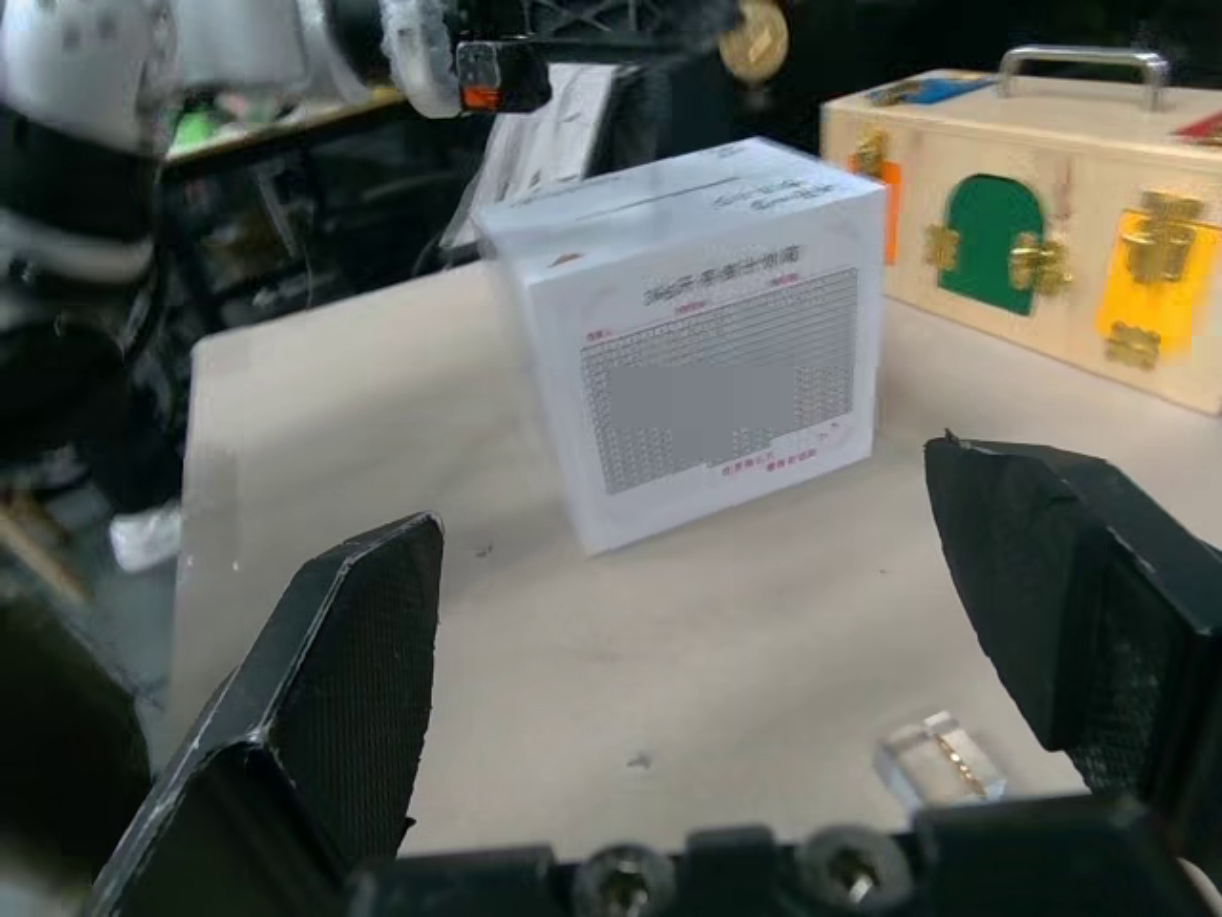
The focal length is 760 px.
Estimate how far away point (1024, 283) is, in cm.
44.0
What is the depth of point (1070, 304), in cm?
42.2
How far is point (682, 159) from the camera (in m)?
0.405
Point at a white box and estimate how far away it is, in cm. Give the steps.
Position in the image: (697, 295)
Edge pixels: (535, 382), (881, 270)
Span in pixels = √((881 − 535)² + (382 − 270)²) = 364 px
True span ≈ 16.0 cm
Distance = focal length × true span ÷ span in pixels = 760 × 16.0 ÷ 364 = 33.4 cm
